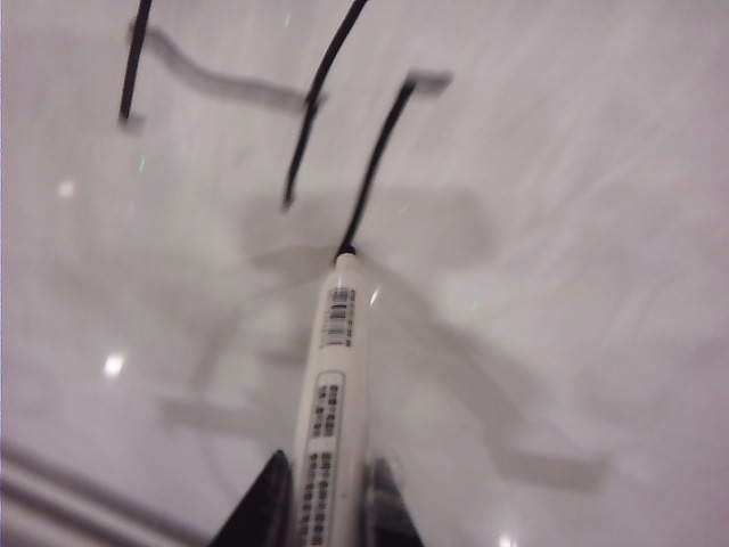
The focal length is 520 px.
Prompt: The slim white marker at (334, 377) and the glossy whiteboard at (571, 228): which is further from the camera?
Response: the glossy whiteboard

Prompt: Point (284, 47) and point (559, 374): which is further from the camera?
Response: point (559, 374)

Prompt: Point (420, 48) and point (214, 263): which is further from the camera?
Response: point (214, 263)

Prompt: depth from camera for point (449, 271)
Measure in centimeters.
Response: around 17.1 cm

